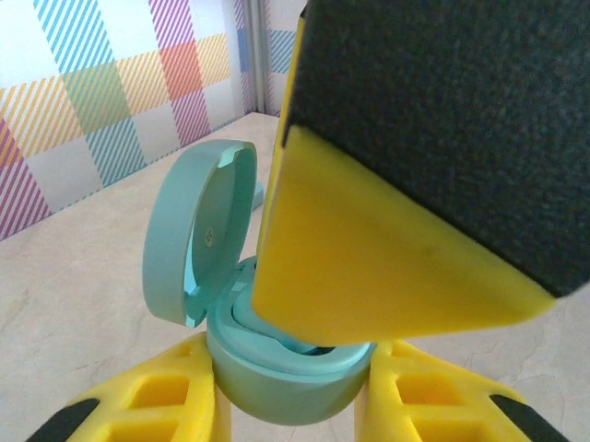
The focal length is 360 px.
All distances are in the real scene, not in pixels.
What is the direct line distance between the spot at (24, 145) and the spot at (468, 104)? Reply in plain English. Straight-line distance, the spot at (24, 145) to the spot at (468, 104): 0.581 m.
What is the direct line distance between the spot at (194, 156) and the spot at (526, 52)? Reply in plain English. Straight-line distance, the spot at (194, 156) to the spot at (526, 52): 0.056 m.
What is the direct line distance between the spot at (300, 319) and the spot at (381, 74)? Reply in plain English. Straight-line distance, the spot at (300, 319) to the spot at (381, 74): 0.037 m.
Checking: how far is the spot at (300, 319) from my camera right now? Answer in a sentence. Relative to the camera, the spot at (300, 319) sits at a depth of 0.055 m.
Is the spot at (24, 145) located more distant from the camera compared to the spot at (526, 52)? Answer yes or no. yes
